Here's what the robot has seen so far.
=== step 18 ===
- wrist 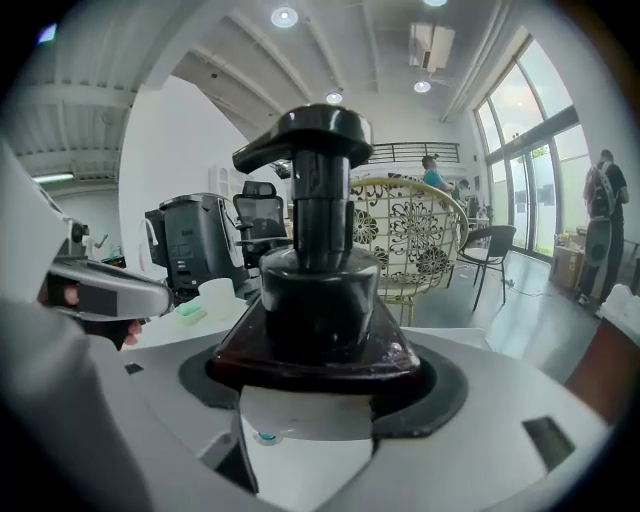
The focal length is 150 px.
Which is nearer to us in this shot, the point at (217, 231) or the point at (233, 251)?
the point at (217, 231)
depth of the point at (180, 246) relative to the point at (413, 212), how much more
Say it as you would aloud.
eighty-two centimetres
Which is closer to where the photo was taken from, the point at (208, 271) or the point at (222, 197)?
the point at (208, 271)
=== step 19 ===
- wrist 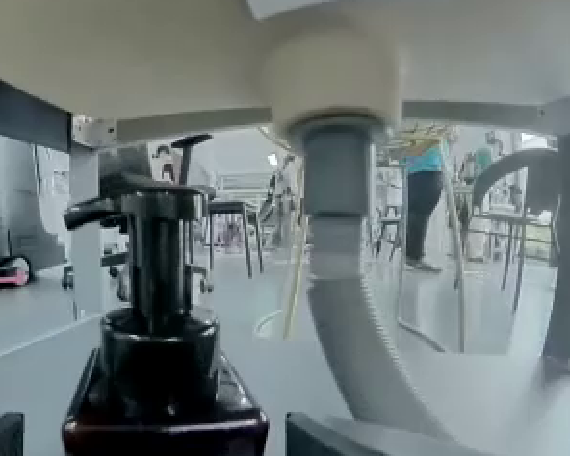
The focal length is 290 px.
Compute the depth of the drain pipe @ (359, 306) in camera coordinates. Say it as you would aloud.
sixteen centimetres
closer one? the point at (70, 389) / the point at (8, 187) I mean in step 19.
the point at (70, 389)
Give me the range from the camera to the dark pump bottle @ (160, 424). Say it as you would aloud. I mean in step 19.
seven centimetres
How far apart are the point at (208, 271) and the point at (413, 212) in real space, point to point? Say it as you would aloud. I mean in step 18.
one hundred forty-eight centimetres
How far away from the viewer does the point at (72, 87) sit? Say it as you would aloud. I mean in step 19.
seventeen centimetres
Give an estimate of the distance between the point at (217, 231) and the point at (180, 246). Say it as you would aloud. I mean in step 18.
thirty-seven centimetres
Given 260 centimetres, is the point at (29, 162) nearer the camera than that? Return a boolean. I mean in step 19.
true
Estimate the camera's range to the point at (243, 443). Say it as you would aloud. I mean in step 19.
seven centimetres
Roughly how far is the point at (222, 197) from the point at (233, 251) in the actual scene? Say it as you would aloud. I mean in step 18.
fifty-eight centimetres
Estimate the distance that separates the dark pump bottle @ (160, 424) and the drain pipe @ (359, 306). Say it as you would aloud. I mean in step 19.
twelve centimetres
